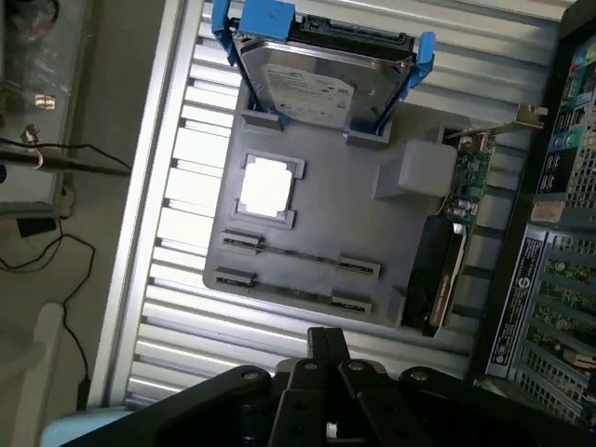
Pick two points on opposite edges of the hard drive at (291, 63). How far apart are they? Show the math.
True size ≈ 10.9 cm
Edge pixels: (226, 50), (410, 88)
Size in the image = √((410 − 226)² + (88 − 50)²) = 188 px
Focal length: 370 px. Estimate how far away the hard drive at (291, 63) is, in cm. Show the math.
Depth = focal length × true size / size in the image = 370 × 10.9 / 188 = 21.5 cm
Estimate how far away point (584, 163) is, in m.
0.27
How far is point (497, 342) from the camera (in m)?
0.33
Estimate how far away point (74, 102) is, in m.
1.15
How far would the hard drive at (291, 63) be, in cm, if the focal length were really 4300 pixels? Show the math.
Depth = focal length × true size / size in the image = 4300 × 10.9 / 188 = 249.3 cm
